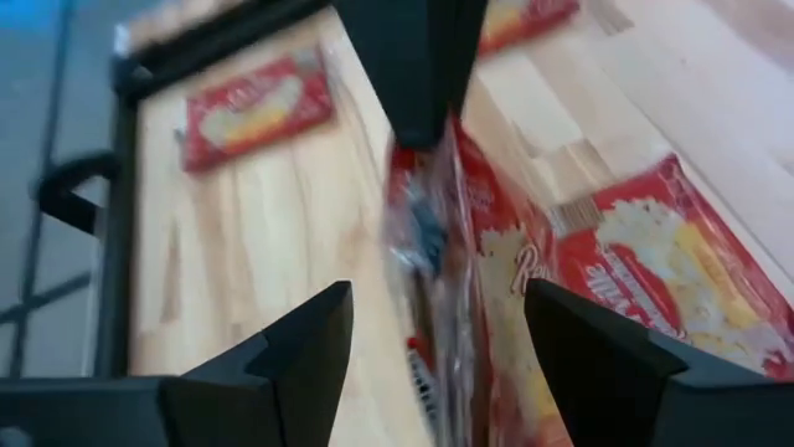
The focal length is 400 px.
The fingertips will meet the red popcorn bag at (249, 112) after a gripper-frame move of 16.2 cm to the left, 2.6 cm up and 31.9 cm forward.
